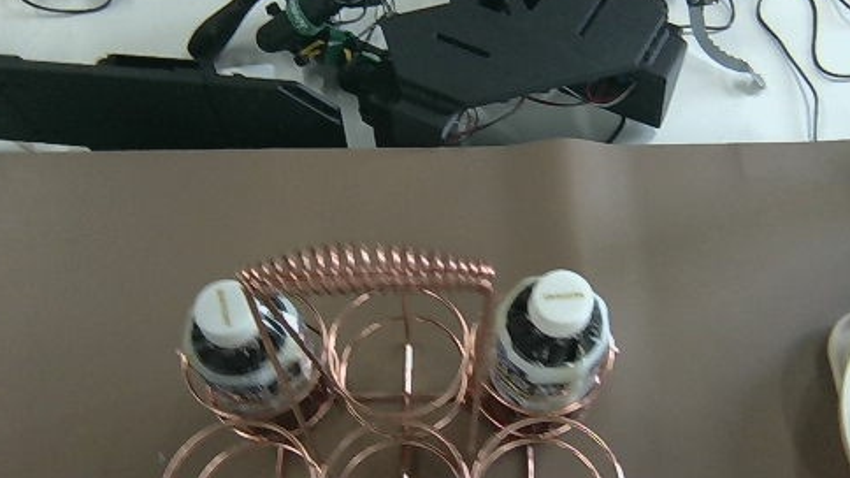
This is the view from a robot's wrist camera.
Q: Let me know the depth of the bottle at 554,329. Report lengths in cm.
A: Close to 40.8 centimeters.
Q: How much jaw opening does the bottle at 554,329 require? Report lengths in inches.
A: Somewhere near 2.4 inches.
